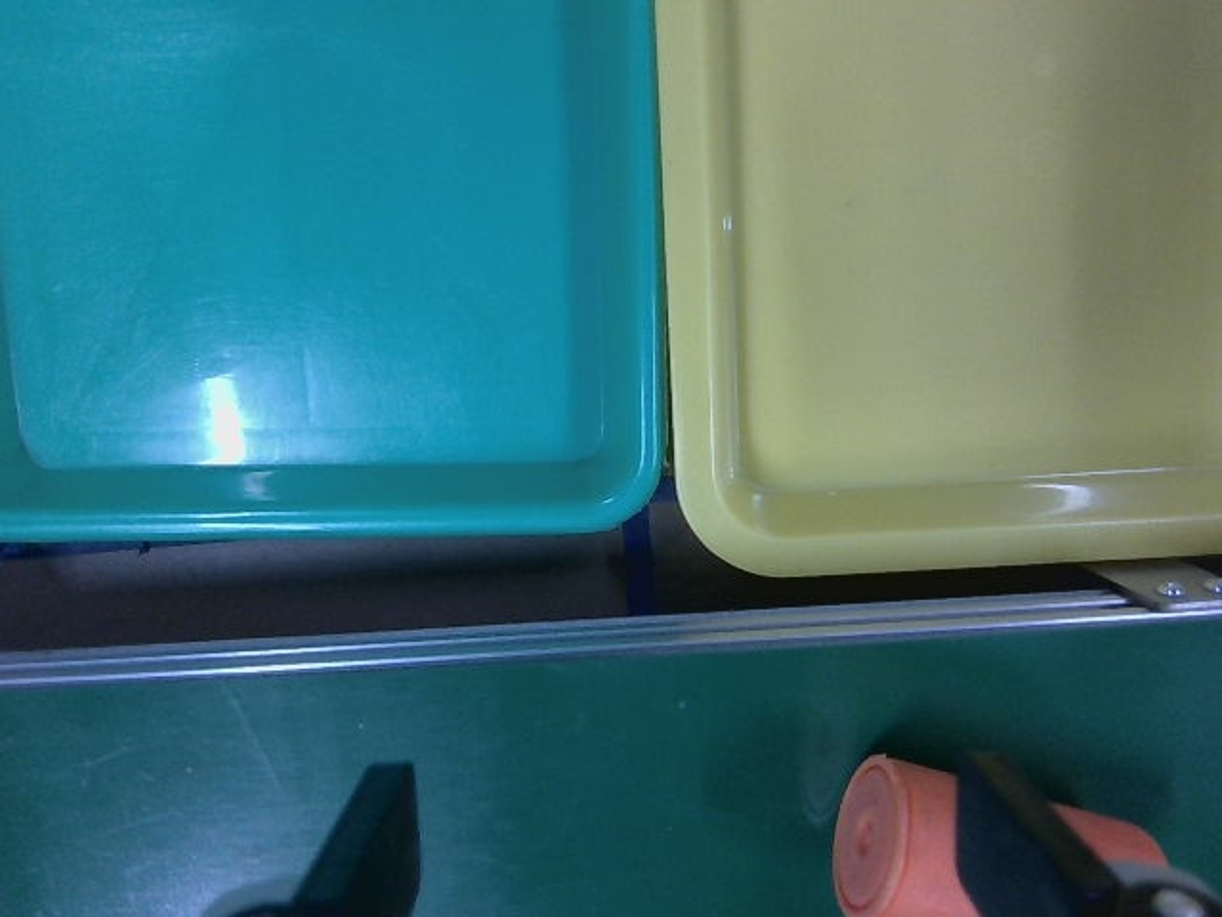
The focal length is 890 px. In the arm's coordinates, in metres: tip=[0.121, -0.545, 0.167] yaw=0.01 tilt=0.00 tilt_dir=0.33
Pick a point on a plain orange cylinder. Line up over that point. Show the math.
Plain orange cylinder: pixel (892, 851)
Where the gripper would land: (647, 563)
Error right in the image: about 0.059 m
Error up in the image: about -0.055 m
Image right, in the arm's axes = (cos(yaw), sin(yaw)) = (cos(0.01), sin(0.01)) = (1.000, 0.010)
Image up, in the arm's axes = (-sin(yaw), cos(yaw)) = (-0.010, 1.000)
Move = error right * image right + error up * image up = 0.059 * (1.000, 0.010) + (-0.055) * (-0.010, 1.000) = (0.060, -0.054) m
New position = tip + move = (0.121, -0.545) + (0.060, -0.054) = (0.181, -0.599) m
Length of the move = sqrt(0.060^2 + (-0.054)^2) = 0.081 m
Already lined up (within 0.02 m)? 0.081 >= 0.02, so no
